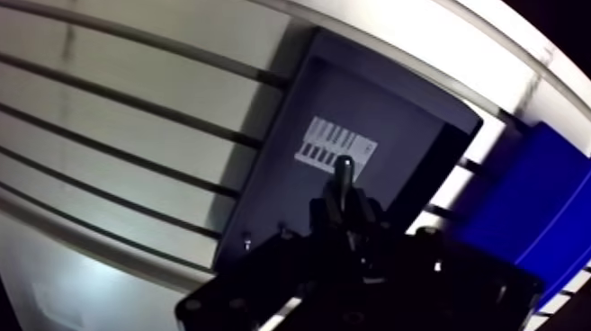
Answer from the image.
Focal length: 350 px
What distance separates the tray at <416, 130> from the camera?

Roughly 236 mm.

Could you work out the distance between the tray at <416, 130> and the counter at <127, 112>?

Roughly 213 mm.

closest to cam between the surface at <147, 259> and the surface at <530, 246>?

The surface at <530, 246>.

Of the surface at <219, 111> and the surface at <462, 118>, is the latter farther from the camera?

No.

